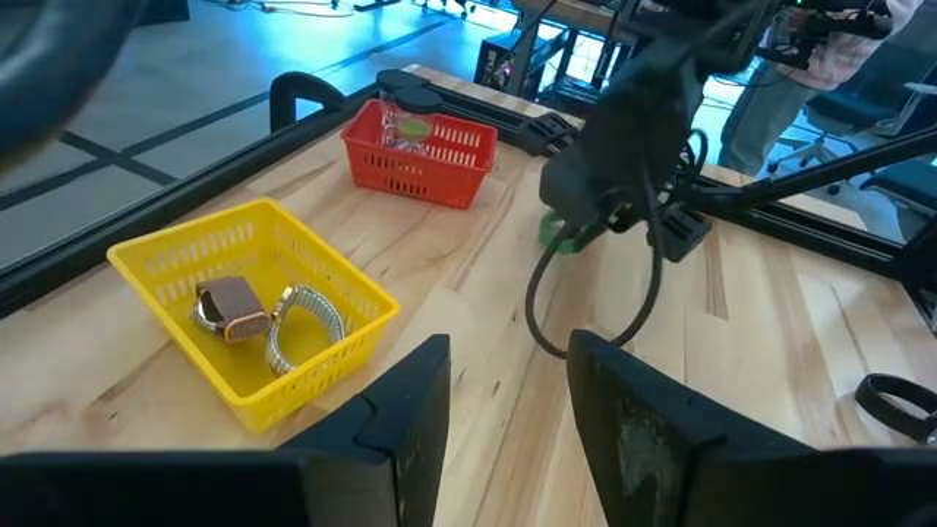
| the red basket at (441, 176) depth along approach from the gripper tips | 15 in. |
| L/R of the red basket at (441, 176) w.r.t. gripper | Left. |
